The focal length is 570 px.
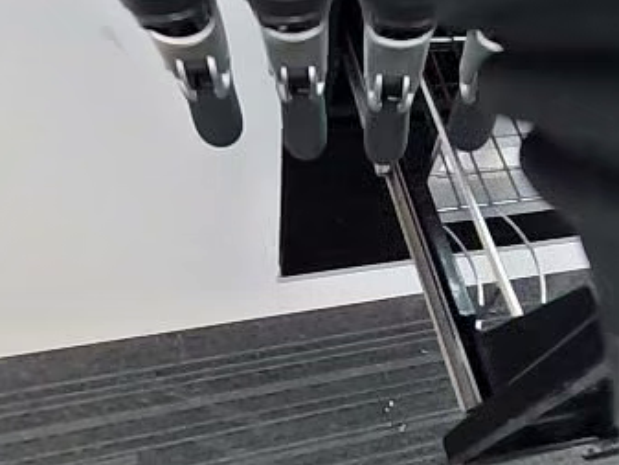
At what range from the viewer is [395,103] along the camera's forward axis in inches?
6.40

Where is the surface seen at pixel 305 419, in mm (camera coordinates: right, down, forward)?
(-3, 242, 727)

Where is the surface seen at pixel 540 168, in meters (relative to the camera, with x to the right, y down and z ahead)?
(0.027, -0.008, 0.065)

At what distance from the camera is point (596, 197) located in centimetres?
5.8

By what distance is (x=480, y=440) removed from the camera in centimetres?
23.8

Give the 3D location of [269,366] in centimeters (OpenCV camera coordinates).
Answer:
(-5.2, 18.0, 76.4)

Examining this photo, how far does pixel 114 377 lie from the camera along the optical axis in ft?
2.475

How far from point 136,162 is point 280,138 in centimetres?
11.9

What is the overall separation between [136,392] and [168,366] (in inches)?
1.86

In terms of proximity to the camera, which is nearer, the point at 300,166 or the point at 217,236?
the point at 300,166

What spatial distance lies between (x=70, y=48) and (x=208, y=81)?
310 millimetres

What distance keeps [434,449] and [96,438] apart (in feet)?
1.362

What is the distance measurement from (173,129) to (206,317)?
0.345 metres

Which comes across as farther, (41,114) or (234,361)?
(234,361)

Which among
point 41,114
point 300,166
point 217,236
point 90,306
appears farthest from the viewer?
point 90,306

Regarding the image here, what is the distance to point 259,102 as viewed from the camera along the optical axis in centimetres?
47.2

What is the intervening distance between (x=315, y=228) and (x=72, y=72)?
284 mm

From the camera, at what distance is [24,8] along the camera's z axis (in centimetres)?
38.3

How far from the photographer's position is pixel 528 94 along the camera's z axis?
0.061m

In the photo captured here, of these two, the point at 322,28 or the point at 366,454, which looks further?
the point at 366,454

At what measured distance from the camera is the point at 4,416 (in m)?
0.728

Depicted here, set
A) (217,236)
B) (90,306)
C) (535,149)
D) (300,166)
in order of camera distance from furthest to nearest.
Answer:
(90,306)
(217,236)
(300,166)
(535,149)

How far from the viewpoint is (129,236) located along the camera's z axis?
1.941 feet
